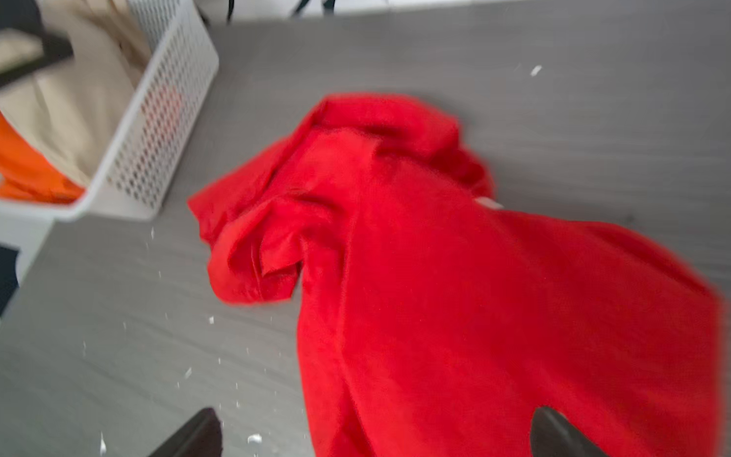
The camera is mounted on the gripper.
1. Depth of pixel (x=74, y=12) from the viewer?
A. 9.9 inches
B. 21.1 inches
B.
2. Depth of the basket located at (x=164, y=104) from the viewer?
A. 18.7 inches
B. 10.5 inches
A.
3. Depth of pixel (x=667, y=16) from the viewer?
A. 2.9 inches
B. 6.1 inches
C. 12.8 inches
C.
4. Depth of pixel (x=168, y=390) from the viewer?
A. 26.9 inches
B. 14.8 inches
B.
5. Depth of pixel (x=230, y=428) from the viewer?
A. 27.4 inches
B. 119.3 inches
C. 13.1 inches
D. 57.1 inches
C.
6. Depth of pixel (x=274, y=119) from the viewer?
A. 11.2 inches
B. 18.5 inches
B.
